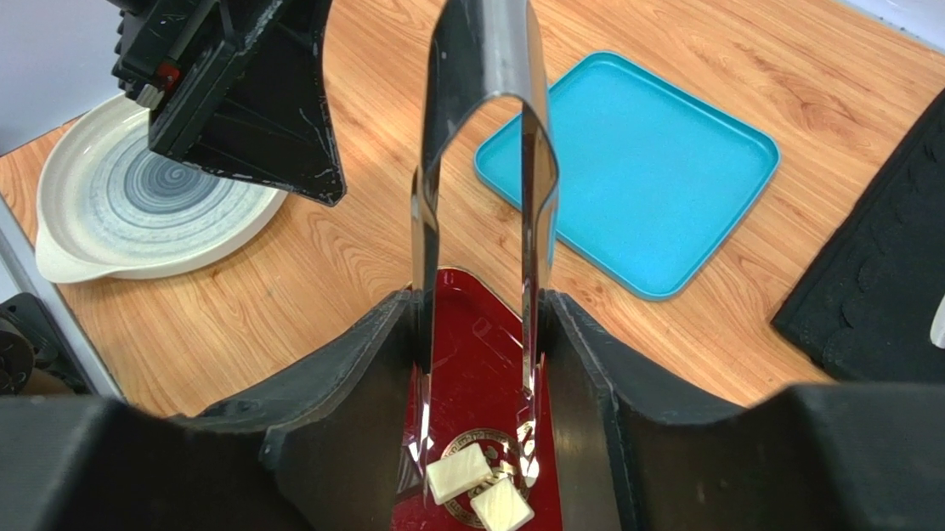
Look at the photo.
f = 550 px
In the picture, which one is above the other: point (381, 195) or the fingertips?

point (381, 195)

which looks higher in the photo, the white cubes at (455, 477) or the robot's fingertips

the robot's fingertips

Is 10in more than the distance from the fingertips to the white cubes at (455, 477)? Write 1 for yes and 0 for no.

1

